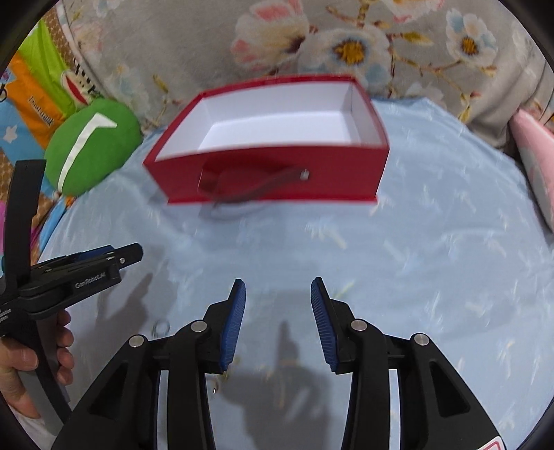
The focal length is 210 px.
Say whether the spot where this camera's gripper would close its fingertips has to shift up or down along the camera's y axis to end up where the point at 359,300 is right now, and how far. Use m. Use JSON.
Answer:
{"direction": "down", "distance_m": 0.029}

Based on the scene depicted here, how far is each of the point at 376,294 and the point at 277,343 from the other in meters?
0.108

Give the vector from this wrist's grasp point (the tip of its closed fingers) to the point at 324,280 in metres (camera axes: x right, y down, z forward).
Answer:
(0.045, 0.012, 0.082)

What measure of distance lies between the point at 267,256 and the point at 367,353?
7.21 inches

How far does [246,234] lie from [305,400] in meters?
0.195

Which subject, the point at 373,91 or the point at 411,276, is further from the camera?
the point at 373,91

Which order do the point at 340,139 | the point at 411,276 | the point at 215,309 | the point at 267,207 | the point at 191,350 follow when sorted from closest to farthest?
the point at 191,350
the point at 215,309
the point at 411,276
the point at 267,207
the point at 340,139

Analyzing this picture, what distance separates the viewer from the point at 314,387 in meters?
0.145

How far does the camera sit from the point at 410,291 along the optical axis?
186 millimetres

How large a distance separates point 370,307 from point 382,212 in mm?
132

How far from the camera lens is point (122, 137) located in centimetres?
48.1

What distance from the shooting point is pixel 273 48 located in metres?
0.337

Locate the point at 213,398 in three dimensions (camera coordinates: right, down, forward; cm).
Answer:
(-5.9, 14.9, 14.5)

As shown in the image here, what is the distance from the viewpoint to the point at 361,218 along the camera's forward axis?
25.6 cm

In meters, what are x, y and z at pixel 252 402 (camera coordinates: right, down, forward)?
(-0.022, 0.146, 0.141)

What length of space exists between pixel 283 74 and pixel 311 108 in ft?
0.399

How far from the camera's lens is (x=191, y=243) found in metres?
0.263

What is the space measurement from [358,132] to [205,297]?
366 mm

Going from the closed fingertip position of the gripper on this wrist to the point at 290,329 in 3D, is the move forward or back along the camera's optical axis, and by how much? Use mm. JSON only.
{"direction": "forward", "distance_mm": 53}

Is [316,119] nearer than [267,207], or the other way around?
[267,207]

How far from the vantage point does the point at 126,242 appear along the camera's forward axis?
0.929 ft

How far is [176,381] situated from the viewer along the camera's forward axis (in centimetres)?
4.7

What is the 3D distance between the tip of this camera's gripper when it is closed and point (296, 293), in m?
0.082

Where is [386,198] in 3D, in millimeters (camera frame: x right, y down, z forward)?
(152, -48, 272)

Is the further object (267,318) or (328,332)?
(267,318)

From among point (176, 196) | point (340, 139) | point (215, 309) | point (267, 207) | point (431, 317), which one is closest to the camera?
point (215, 309)

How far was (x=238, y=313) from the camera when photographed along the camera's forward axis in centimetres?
9.6
